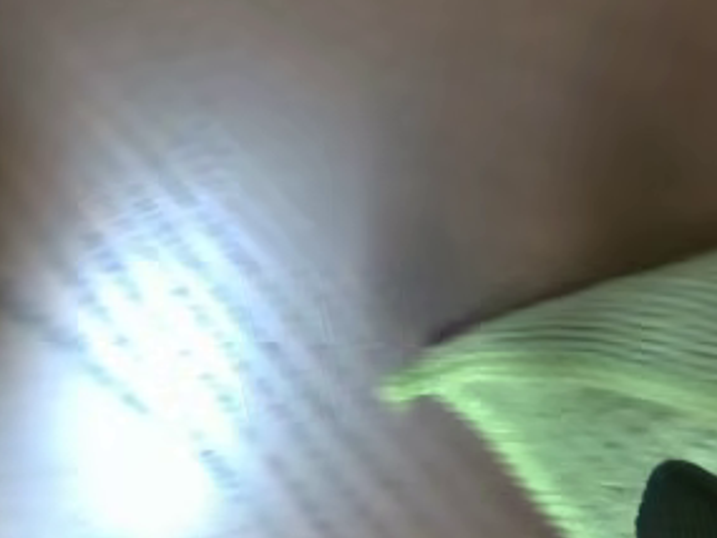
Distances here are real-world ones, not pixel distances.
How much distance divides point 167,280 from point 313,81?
53 millimetres

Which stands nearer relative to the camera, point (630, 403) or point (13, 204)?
point (630, 403)

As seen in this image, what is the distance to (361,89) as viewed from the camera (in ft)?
0.530

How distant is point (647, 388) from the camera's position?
15.7 centimetres

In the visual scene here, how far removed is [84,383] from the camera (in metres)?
0.184

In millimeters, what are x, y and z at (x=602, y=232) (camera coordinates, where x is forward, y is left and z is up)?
(156, -43, 7)

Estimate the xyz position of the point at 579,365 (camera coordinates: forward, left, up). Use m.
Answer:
(0.159, -0.040, -0.018)

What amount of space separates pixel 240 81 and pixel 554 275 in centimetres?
7.3

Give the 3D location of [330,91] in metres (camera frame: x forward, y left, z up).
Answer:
(0.163, 0.006, 0.036)

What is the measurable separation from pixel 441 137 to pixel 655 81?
0.038 m

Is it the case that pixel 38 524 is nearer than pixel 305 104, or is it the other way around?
pixel 305 104

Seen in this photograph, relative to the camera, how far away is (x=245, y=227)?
171 millimetres

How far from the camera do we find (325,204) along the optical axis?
0.166 metres

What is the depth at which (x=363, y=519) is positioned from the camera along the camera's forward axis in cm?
17.3

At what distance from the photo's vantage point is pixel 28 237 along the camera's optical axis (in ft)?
0.601

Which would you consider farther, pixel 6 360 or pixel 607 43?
pixel 6 360

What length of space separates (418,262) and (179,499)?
0.076m

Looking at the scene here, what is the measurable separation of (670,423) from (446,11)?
8.5 cm

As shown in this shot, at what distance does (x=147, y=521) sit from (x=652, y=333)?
0.375ft

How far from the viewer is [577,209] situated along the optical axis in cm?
15.6

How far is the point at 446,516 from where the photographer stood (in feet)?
0.554
